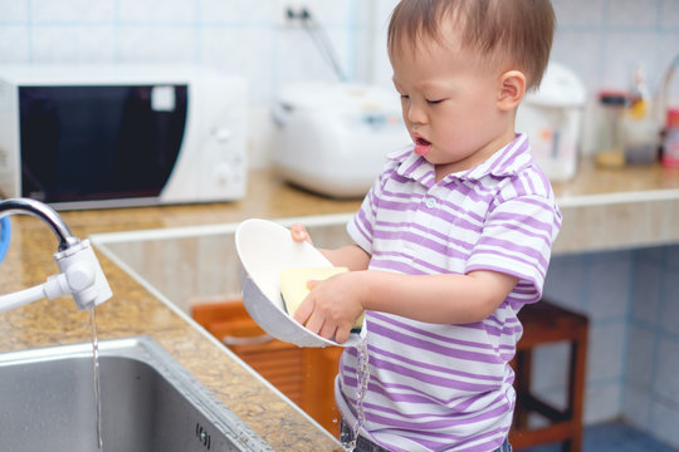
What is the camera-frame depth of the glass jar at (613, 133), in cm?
268.8
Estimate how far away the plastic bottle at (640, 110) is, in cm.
262.9
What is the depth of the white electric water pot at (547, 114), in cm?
229.5
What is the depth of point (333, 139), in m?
2.06
